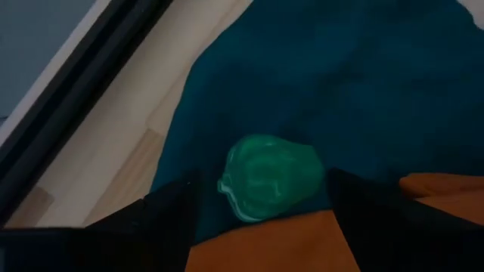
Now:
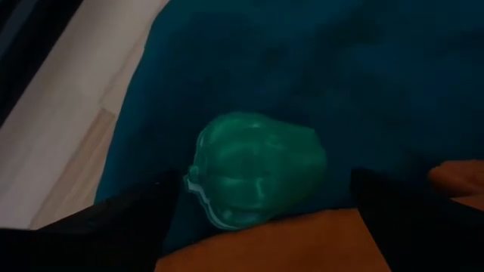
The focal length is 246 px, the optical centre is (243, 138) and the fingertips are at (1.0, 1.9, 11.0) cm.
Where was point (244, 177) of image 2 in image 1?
[265, 182]
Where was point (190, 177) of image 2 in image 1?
[223, 181]
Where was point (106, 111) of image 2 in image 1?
[151, 130]
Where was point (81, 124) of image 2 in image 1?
[131, 139]
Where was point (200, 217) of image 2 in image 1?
[227, 213]
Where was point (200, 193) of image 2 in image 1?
[230, 194]
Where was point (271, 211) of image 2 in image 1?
[282, 207]
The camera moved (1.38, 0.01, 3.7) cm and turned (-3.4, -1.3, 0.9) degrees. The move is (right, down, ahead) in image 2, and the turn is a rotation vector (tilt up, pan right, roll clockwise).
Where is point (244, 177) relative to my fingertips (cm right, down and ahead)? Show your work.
In image 1: (265, 182)
Lens distortion: small
With the camera's turn undone = (265, 182) rotated by (3.4, 1.3, -0.9) degrees = (271, 167)
Parallax in x = 271 - 244 = 27 px
Pixels from centre = 271 - 243 = 28 px
Depth = (focal length * move right - pixels from centre * move ahead) / parallax = (246 * 1.38 - 28 * 3.7) / 27 = (339.48 - 103.6) / 27 = 235.88 / 27 = 8.7 cm
Right of the camera = (x - centre x) * depth / focal length = (244 - 243) * 8.7 / 246 = 0.0 cm
Down from the camera = (y - centre y) * depth / focal length = (177 - 138) * 8.7 / 246 = 1.4 cm
Offset = (right, down, depth) - fingertips = (0.0, 1.4, 8.7) - (1.0, 1.9, 11.0) = (-1.0, -0.5, -2.3) cm
Between the fingers? maybe
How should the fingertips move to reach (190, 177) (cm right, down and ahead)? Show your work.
In image 1: (223, 181)
Lens distortion: small
With the camera's turn undone = (223, 181) rotated by (3.4, 1.3, -0.9) degrees = (229, 166)
Parallax in x = 229 - 190 = 39 px
Pixels from centre = 229 - 243 = -14 px
Depth = (focal length * move right - pixels from centre * move ahead) / parallax = (246 * 1.38 - (-14) * 3.7) / 39 = (339.48 - (-51.8)) / 39 = 391.28 / 39 = 10.0 cm
Right of the camera = (x - centre x) * depth / focal length = (190 - 243) * 10.0 / 246 = -2.2 cm
Down from the camera = (y - centre y) * depth / focal length = (177 - 138) * 10.0 / 246 = 1.6 cm
Offset = (right, down, depth) - fingertips = (-2.2, 1.6, 10.0) - (1.0, 1.9, 11.0) = (-3.2, -0.3, -1.0) cm
Between the fingers? maybe
